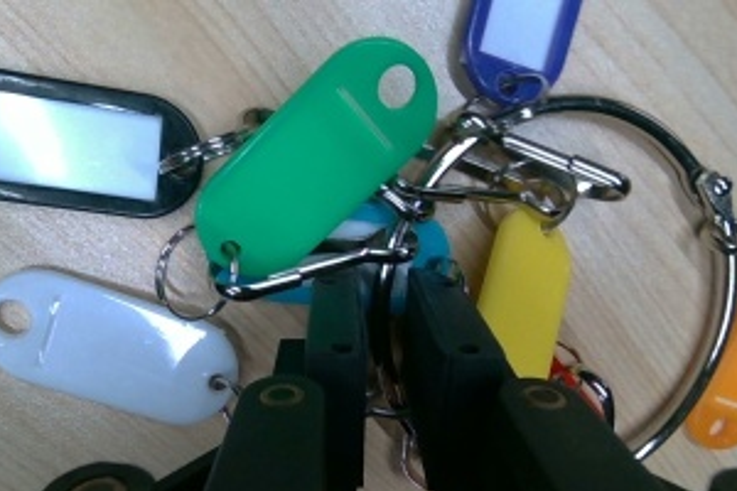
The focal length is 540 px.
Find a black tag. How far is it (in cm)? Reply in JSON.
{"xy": [52, 141], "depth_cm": 9.2}
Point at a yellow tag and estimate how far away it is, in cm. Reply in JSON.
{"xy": [522, 288], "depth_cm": 10.7}
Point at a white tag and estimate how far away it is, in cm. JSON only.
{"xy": [109, 342], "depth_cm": 10.2}
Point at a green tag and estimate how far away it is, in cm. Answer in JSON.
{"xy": [315, 153], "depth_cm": 8.9}
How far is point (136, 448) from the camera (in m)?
0.111
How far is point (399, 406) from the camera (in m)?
0.099
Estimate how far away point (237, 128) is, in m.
0.099
